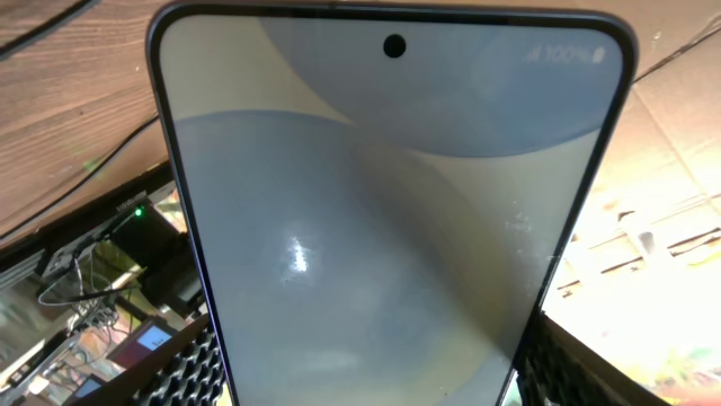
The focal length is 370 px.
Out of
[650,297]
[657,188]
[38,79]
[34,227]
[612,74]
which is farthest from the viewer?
[650,297]

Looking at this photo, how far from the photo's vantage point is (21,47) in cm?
17.4

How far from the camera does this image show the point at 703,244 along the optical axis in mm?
831

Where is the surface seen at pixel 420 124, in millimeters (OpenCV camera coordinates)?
(10, -14, 63)

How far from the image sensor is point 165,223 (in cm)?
44.8

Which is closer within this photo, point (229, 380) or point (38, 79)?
point (229, 380)

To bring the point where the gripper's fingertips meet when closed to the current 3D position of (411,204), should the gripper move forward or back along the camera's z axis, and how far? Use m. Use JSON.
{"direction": "back", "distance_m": 0.025}

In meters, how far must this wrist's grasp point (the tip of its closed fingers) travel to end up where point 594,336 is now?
1.193

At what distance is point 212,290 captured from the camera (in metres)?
0.082

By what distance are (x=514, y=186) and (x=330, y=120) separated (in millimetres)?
35

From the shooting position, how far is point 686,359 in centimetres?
99.0

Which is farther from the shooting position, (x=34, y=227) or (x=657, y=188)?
(x=657, y=188)

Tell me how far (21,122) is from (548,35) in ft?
0.931

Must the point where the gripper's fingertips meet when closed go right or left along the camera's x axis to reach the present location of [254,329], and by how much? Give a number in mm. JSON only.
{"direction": "left", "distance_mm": 25}

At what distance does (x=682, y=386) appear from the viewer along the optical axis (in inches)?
40.96

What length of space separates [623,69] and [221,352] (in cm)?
10.1

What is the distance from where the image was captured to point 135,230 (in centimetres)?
43.2

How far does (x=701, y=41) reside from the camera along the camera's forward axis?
654 millimetres

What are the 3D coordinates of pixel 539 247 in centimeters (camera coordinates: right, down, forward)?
(3.5, 0.9, 7.3)

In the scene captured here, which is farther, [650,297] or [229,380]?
[650,297]

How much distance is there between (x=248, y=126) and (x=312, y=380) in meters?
0.067

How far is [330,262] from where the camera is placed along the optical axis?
77 millimetres

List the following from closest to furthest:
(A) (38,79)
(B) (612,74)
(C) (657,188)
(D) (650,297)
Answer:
(B) (612,74) → (A) (38,79) → (C) (657,188) → (D) (650,297)

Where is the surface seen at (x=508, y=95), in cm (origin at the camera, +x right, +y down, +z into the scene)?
(2.4, -1.8, 6.0)

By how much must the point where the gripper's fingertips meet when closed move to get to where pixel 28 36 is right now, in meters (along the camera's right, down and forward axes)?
(-0.156, -0.113, 0.076)

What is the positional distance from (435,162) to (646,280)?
3.646 ft

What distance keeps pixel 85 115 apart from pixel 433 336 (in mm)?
293
